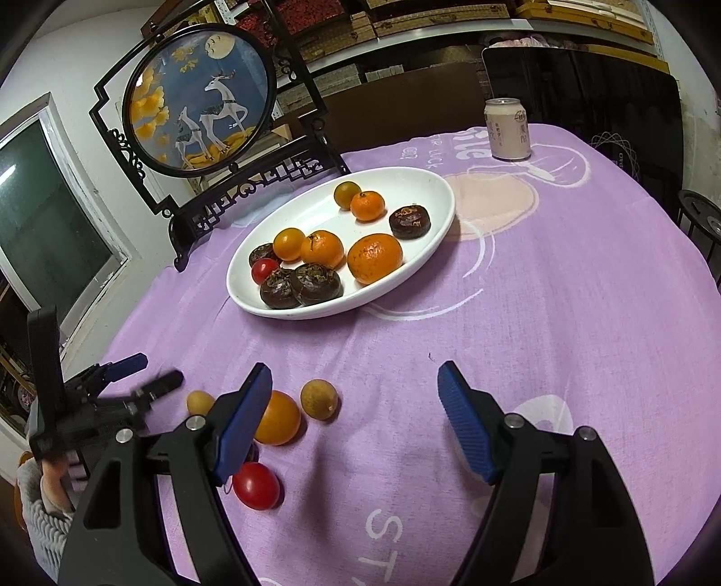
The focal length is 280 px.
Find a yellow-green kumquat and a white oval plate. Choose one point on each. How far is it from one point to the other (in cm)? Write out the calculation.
Yellow-green kumquat: pixel (318, 399), depth ~ 15.9 cm
White oval plate: pixel (316, 212), depth ~ 36.9 cm
Gap in the image plane ~ 18.0 cm
Depth gap = 36.9 - 15.9 = 21.0 cm
Straight-line distance = sqrt(gap in the image plane**2 + depth gap**2) = sqrt(18.0**2 + 21.0**2) = 27.7 cm
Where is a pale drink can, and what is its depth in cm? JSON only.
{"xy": [507, 129], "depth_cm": 29.1}
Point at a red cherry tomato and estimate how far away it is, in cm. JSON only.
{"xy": [257, 485], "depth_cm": 12.3}
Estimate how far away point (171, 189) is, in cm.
117.8
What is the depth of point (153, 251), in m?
1.128
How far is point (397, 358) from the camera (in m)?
0.182
